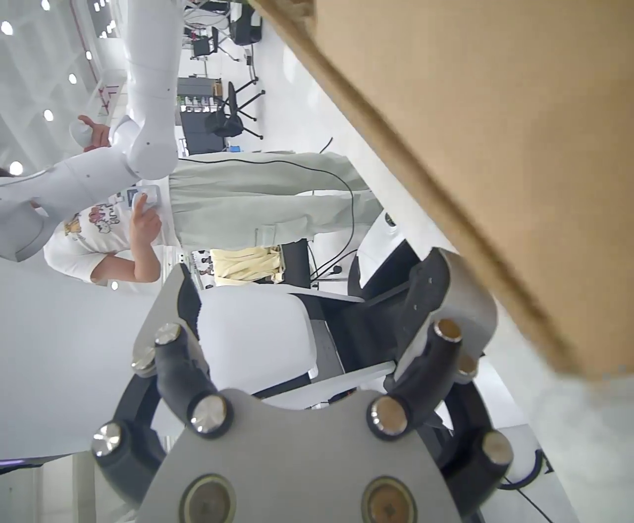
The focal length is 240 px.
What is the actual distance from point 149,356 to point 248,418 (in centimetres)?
4.3

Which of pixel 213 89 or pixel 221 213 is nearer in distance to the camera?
pixel 221 213

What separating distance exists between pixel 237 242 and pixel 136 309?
0.509 metres

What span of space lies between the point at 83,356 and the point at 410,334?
1.177 ft

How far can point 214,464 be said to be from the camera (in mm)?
50

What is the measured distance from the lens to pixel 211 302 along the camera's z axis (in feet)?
1.198

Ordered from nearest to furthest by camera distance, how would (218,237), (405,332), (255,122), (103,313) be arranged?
(405,332) → (103,313) → (218,237) → (255,122)

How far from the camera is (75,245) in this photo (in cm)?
67.6

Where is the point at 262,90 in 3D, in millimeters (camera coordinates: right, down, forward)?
(-537, -1960, 2747)

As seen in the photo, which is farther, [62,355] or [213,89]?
[213,89]

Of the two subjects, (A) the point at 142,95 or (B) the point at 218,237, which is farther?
(B) the point at 218,237

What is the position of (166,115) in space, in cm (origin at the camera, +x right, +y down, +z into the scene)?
(-25.2, -24.9, 41.0)

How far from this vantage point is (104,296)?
0.325 m

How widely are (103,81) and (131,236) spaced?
249.75 inches

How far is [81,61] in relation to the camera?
407.6 centimetres

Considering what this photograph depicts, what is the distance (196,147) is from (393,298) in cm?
381.9

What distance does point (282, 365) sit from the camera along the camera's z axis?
357 mm

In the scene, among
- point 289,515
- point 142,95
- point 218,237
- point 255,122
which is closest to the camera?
point 289,515

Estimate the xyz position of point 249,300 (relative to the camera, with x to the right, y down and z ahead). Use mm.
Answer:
(-95, 75, 385)

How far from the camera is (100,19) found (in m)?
3.820

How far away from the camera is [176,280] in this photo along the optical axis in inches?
4.11

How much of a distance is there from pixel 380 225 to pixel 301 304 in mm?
426

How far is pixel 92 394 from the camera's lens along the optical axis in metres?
0.249
